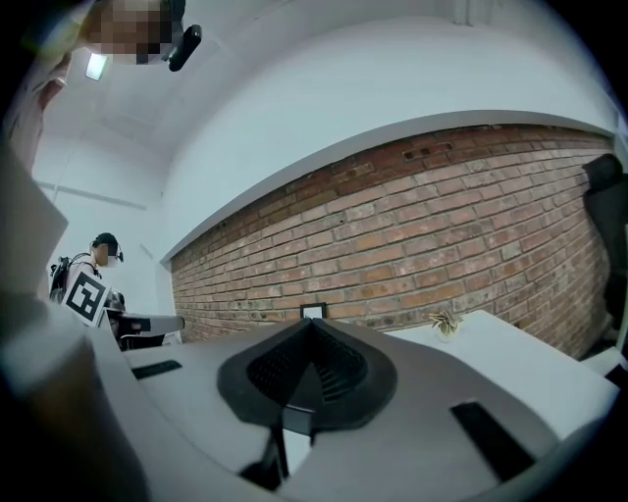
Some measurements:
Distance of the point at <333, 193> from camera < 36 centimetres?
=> no
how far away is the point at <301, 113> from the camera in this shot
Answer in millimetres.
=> 530 millimetres
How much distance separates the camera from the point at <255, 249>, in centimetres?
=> 73.2 centimetres
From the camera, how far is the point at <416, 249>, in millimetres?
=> 446 millimetres
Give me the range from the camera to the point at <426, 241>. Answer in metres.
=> 0.435 metres
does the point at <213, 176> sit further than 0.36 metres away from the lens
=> yes
